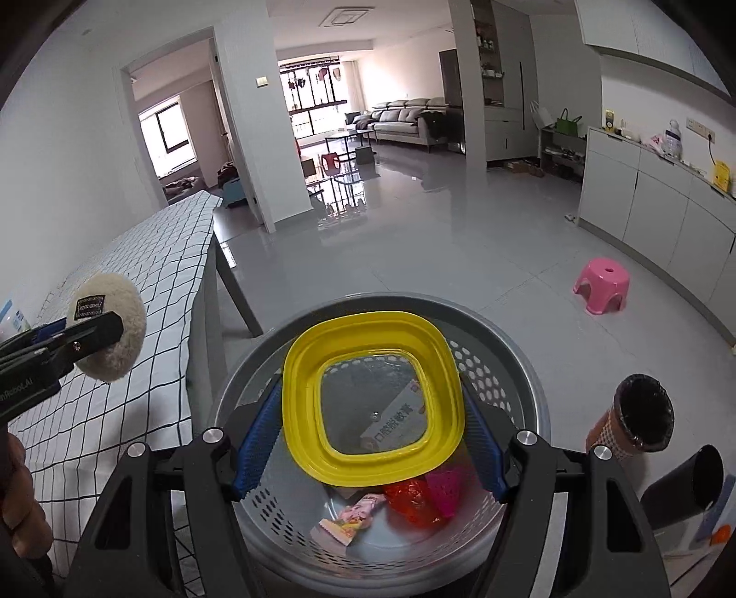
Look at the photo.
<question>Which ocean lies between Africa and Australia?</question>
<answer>The Indian Ocean lies between Africa and Australia.</answer>
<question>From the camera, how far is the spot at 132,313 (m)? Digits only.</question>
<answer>0.13</answer>
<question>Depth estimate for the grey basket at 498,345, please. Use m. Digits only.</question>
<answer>0.22</answer>
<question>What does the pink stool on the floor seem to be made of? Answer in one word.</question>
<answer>Plastic</answer>
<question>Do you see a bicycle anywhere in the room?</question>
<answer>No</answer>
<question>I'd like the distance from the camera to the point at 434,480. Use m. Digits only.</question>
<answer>0.30</answer>
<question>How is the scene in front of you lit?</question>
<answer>Daylight from the windows</answer>
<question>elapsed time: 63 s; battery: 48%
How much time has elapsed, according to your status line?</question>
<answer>63 s</answer>
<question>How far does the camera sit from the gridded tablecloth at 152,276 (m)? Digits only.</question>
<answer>0.37</answer>
